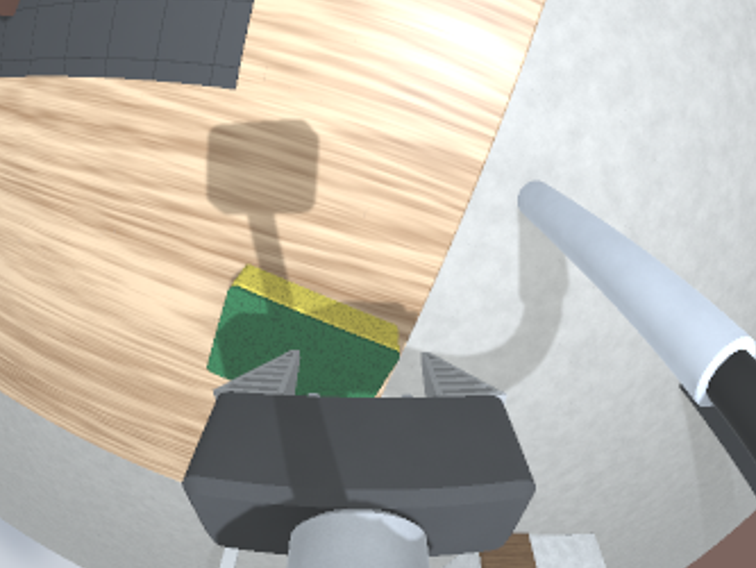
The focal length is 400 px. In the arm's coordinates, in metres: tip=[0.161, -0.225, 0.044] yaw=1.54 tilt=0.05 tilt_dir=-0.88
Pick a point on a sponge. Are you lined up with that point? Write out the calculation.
Sponge: pixel (307, 323)
Spot straight below the gripper: (365, 282)
Offset right in the image ≈ -0.034 m
Offset up in the image ≈ -0.011 m
Image right, in the arm's axes = (cos(yaw), sin(yaw)) = (cos(1.54), sin(1.54)) = (0.031, 1.000)
Image up, in the arm's axes = (-sin(yaw), cos(yaw)) = (-1.000, 0.031)
Move = offset right × image right + offset up × image up = -0.034 × (0.031, 1.000) + (-0.011) × (-1.000, 0.031) = (0.010, -0.034) m
Goal = tip + move = (0.161, -0.225) + (0.010, -0.034) = (0.171, -0.259) m
Distance to move = √(0.010² + (-0.034)²) = 0.035 m
Lined up (within 0.02 m)? 0.035 ≥ 0.02, so no
